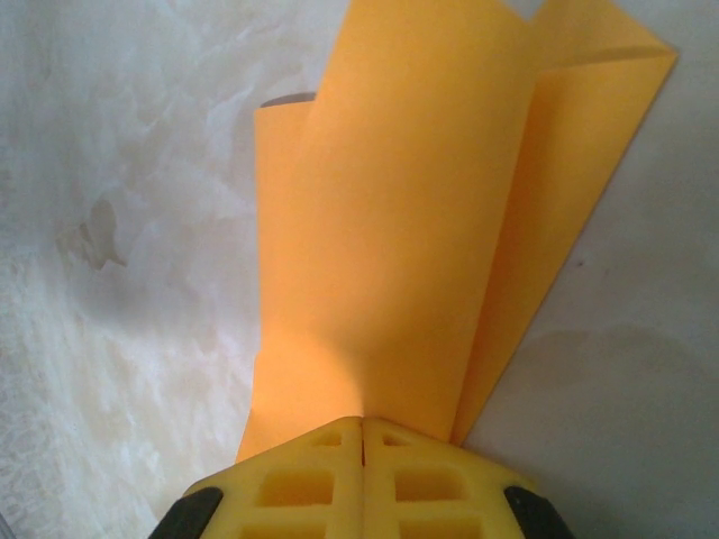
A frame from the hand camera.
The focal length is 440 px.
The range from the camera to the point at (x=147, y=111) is 13 cm.
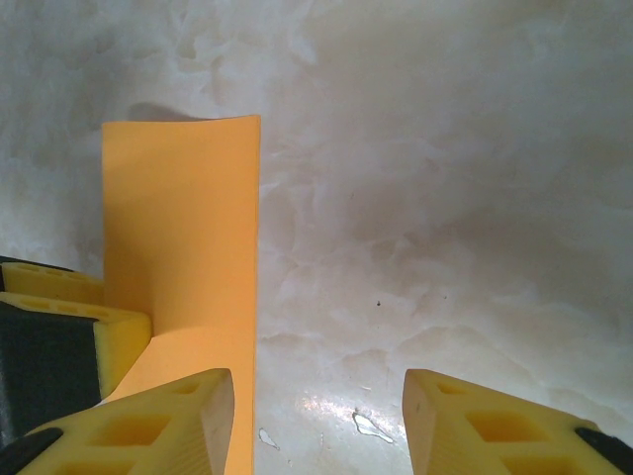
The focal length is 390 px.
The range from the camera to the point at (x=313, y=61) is 15 cm.
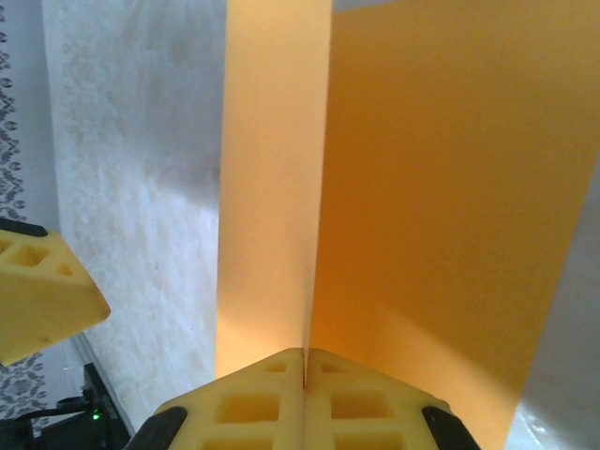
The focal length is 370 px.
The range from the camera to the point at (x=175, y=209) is 23 cm.
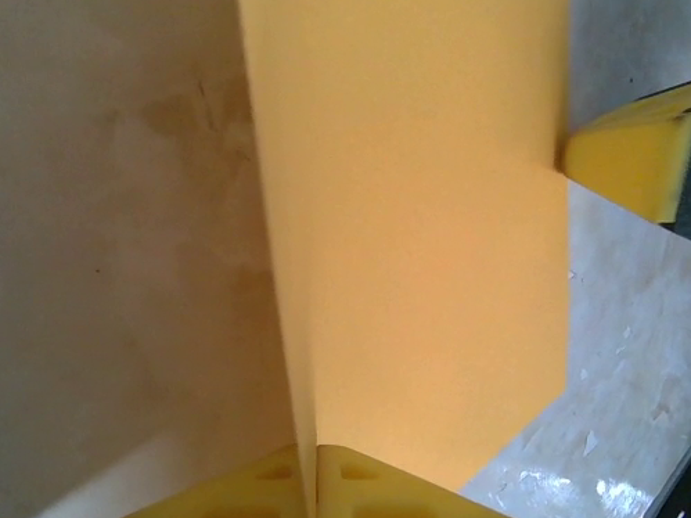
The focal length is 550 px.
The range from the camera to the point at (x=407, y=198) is 14 cm.
